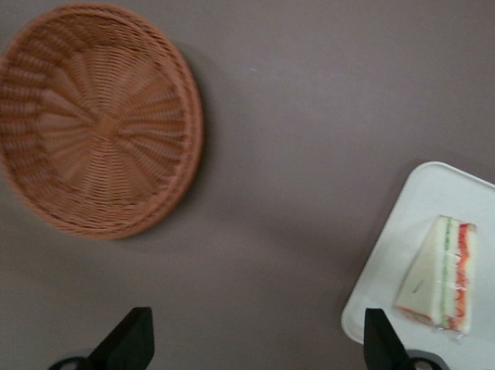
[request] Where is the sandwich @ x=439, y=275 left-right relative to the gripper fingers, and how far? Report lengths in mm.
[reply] The side-to-side move that centers the gripper on the sandwich @ x=439, y=275 is 184 millimeters to the right.
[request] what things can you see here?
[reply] a round woven basket, a white tray with a wrapped sandwich wedge on it, and two black gripper fingers over a grey-brown surface.
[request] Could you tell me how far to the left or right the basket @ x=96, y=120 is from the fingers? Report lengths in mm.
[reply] Compared with the fingertips, the basket @ x=96, y=120 sits off to the side by 251 millimeters to the left.
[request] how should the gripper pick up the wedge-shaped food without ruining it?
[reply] grip it gently across its sides with light force, since it looks soft and could squash.
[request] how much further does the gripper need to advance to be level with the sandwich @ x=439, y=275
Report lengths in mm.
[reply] Measured along the approach axis, the fingertips are short of the sandwich @ x=439, y=275 by 231 millimeters.
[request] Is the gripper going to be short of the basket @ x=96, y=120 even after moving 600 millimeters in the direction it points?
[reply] no
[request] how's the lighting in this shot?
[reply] it's fairly dim and soft, but everything is still easy to make out.
